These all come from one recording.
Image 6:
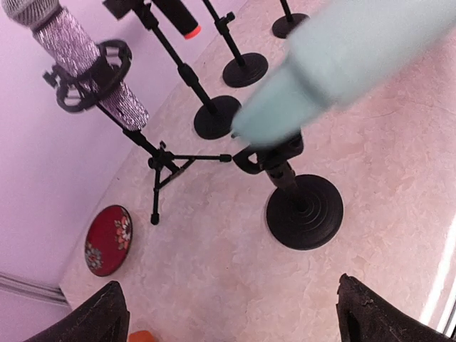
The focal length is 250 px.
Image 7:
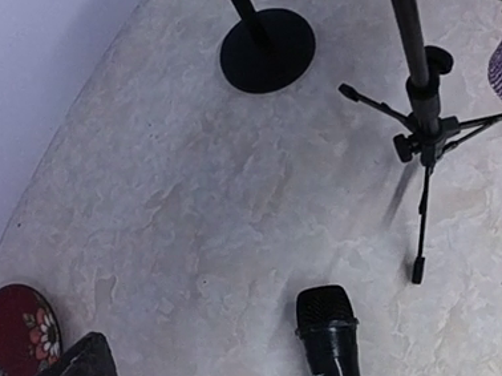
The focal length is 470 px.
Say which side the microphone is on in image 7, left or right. right
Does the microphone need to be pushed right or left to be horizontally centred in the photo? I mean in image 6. right
